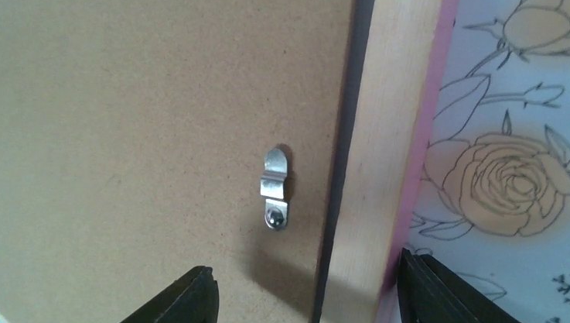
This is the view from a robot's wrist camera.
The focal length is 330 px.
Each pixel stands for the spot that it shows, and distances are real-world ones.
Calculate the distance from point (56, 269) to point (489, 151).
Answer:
24.1 cm
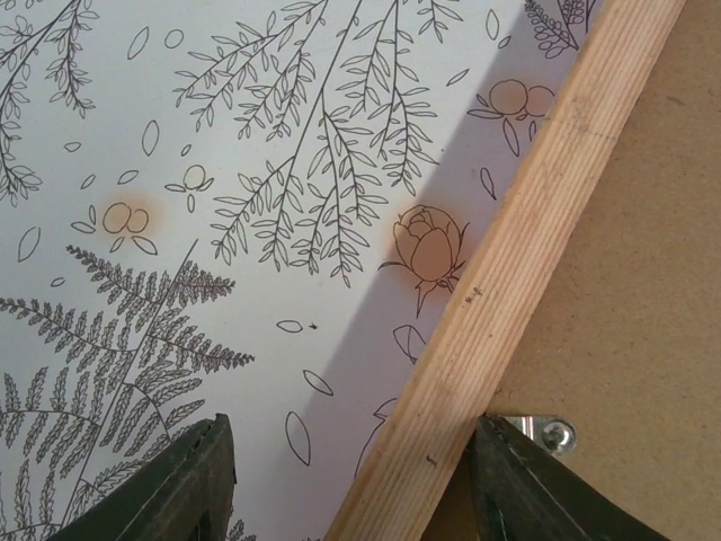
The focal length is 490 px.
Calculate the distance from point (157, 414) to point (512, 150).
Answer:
11.0 cm
